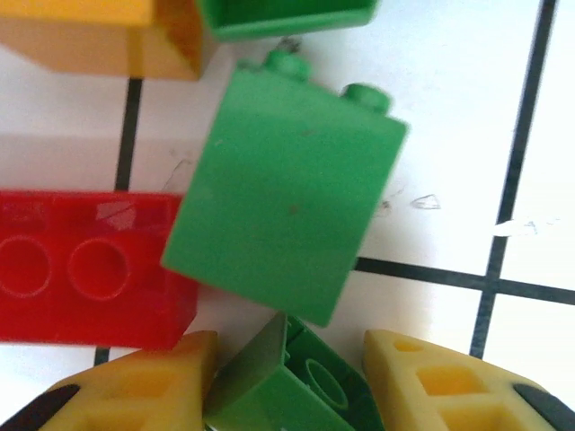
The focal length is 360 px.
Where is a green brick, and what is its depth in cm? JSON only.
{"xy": [234, 20], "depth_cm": 6.8}
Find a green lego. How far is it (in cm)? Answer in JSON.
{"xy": [296, 163], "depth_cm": 6.0}
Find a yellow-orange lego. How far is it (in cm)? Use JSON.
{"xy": [120, 38], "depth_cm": 6.6}
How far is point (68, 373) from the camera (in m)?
0.10
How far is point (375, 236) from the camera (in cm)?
9.2
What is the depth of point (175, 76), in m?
0.09
